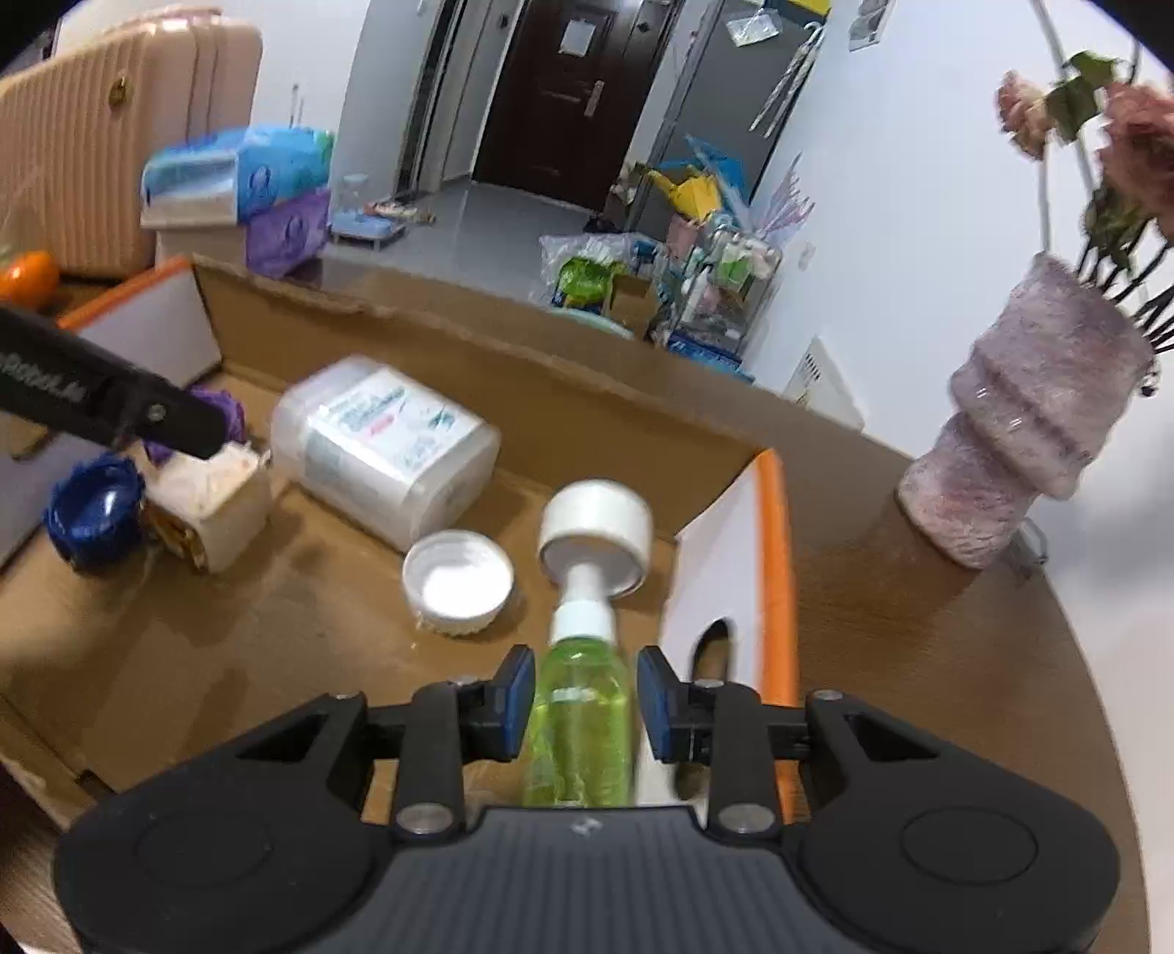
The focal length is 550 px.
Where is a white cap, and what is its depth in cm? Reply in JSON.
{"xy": [594, 539], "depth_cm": 20.3}
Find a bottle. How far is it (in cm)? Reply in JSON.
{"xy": [584, 715], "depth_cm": 15.6}
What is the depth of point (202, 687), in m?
0.148
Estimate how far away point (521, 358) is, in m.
0.223
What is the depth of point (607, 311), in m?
2.093
